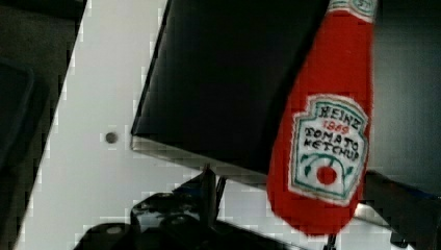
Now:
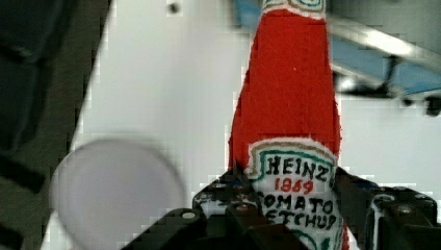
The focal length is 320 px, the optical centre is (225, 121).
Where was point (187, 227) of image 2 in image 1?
on the gripper
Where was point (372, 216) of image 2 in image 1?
on the gripper
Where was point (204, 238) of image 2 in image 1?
on the gripper
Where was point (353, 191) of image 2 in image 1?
on the gripper
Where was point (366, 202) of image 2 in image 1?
on the gripper
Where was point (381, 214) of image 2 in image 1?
on the gripper
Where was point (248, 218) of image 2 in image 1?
on the gripper
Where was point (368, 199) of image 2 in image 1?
on the gripper
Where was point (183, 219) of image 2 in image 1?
on the gripper
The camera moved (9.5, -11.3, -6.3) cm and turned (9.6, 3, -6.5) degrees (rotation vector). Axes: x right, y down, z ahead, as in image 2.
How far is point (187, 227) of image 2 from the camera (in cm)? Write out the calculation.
In image 1: it moves with the camera, so can't triangulate
Estimated depth: about 9.9 cm
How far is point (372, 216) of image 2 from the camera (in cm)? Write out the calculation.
In image 1: it moves with the camera, so can't triangulate
Estimated depth: about 12.2 cm
